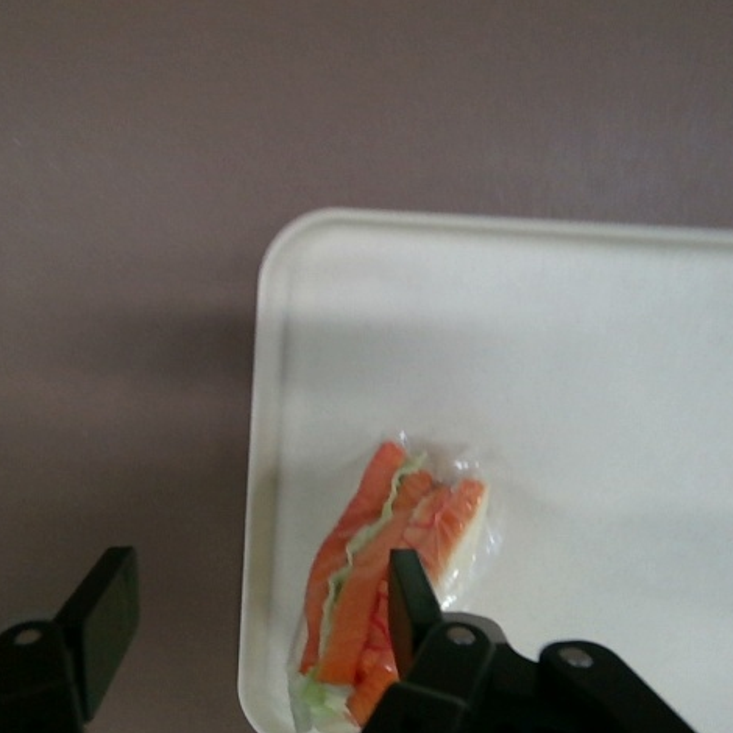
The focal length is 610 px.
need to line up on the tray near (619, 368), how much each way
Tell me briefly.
Approximately 5.5 inches to the right and 1.6 inches up.
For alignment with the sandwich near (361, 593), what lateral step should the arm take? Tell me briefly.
Looks like 1.1 inches to the right.
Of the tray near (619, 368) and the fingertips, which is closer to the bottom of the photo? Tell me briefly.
The fingertips are closer to the bottom edge than the tray near (619, 368).
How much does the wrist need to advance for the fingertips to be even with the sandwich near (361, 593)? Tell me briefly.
Still 1.5 inches.
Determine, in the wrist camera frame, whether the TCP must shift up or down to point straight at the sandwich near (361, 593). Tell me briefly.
Should be down.
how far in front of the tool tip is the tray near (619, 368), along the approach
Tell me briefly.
Approx. 3.6 inches.
